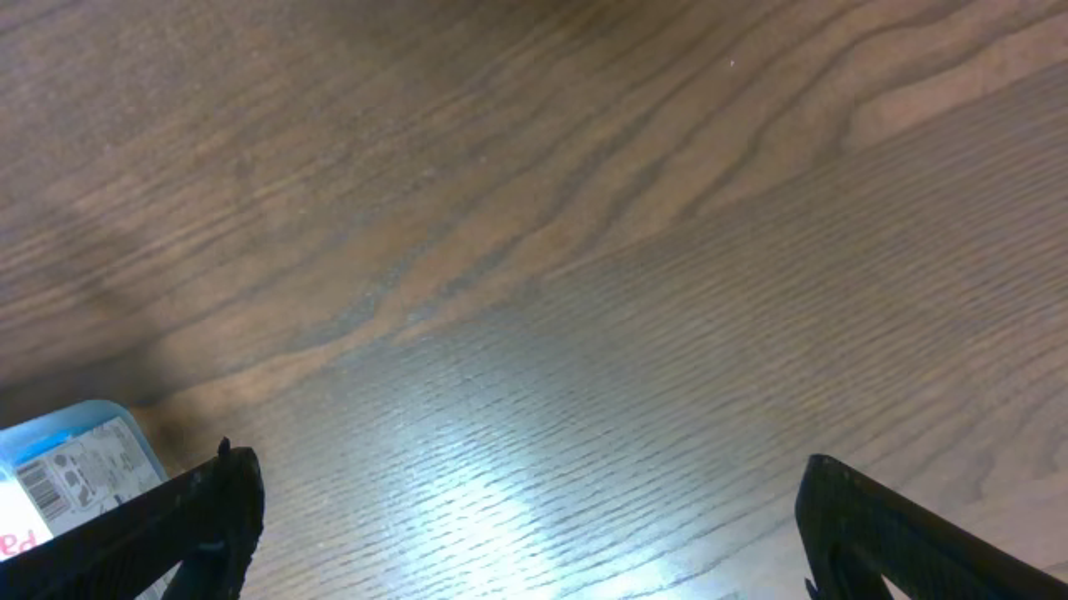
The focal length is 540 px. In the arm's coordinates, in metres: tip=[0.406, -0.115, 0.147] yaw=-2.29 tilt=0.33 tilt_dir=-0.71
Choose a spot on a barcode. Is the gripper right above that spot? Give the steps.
Barcode: at (35, 480)
Spot straight below the gripper: (532, 339)
Gap right in the picture ≈ -0.189 m
Gap up in the picture ≈ -0.046 m
Picture right, in the arm's axes = (cos(yaw), sin(yaw)) = (cos(-2.29), sin(-2.29)) = (-0.659, -0.752)
Picture up, in the arm's axes = (-sin(yaw), cos(yaw)) = (0.752, -0.659)
Move = gap right × picture right + gap up × picture up = -0.189 × (-0.659, -0.752) + (-0.046) × (0.752, -0.659) = (0.090, 0.172) m
New position = tip + move = (0.406, -0.115) + (0.090, 0.172) = (0.496, 0.057) m
Length of the move = √(0.090² + 0.172²) = 0.194 m
Lined up (within 0.02 m)? 0.194 ≥ 0.02, so no
